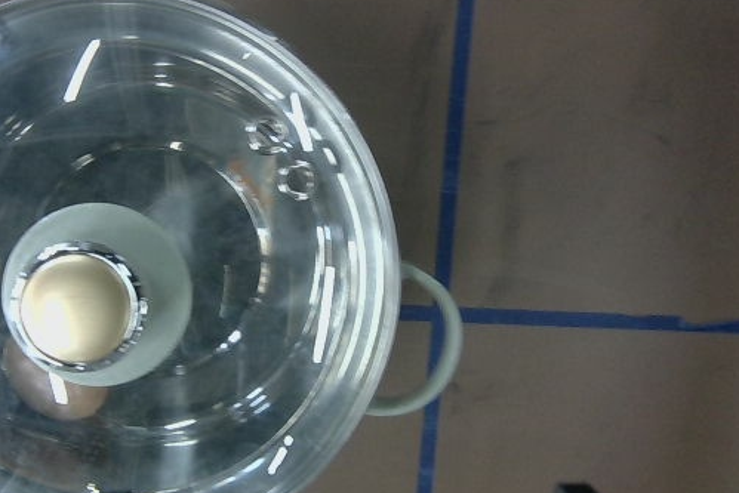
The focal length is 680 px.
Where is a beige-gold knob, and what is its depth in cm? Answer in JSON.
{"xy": [77, 308], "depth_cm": 21.6}
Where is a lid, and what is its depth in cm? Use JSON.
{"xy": [110, 256], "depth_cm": 22.3}
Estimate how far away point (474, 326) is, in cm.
42.2
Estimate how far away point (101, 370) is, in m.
0.239
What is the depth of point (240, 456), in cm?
31.4
